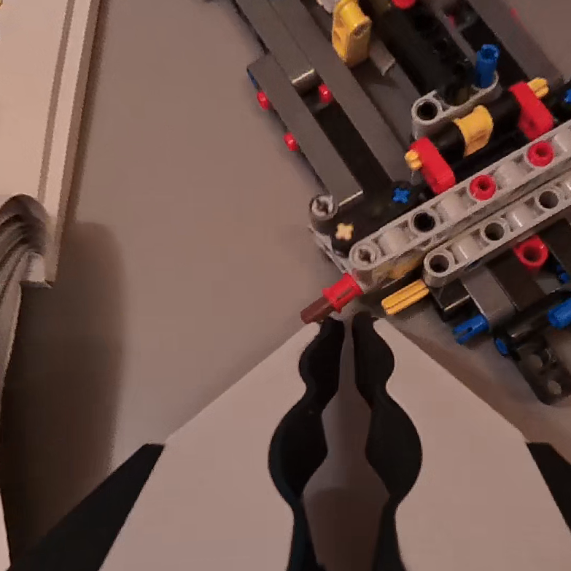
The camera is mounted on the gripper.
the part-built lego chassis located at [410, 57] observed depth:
15.9 centimetres
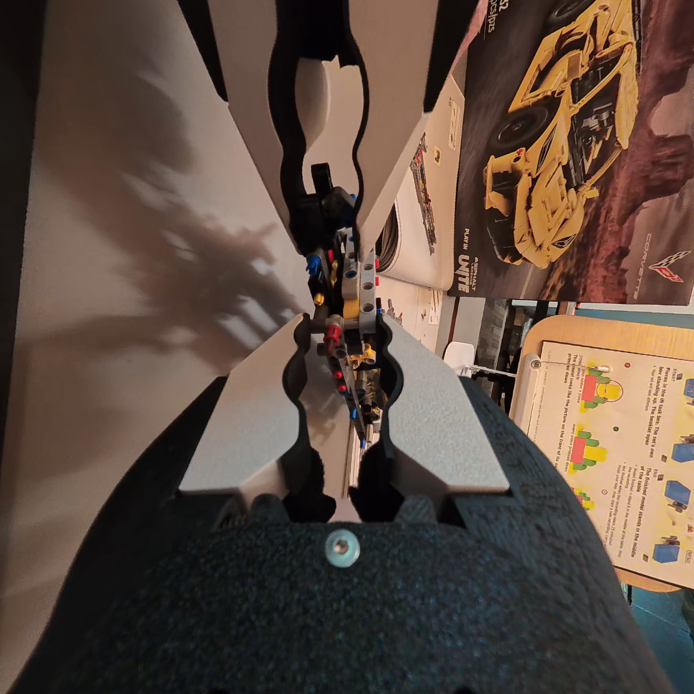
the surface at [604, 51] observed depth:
31.8 centimetres
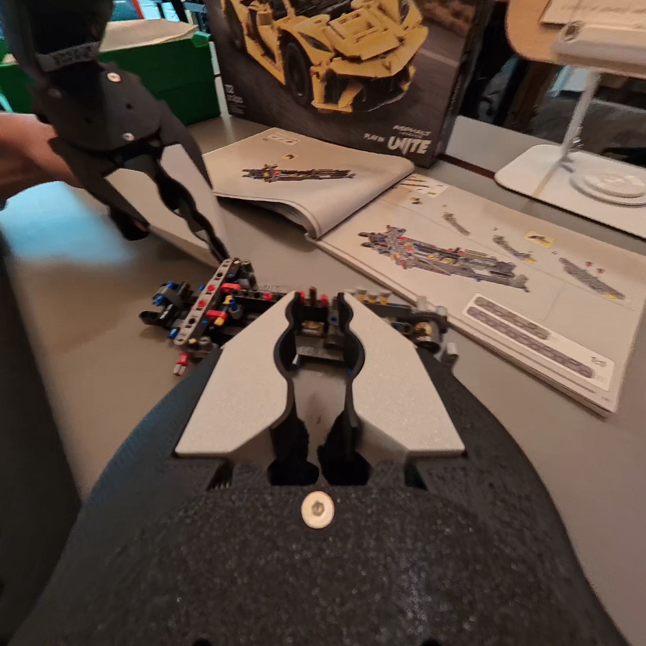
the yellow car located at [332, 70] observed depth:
35.4 centimetres
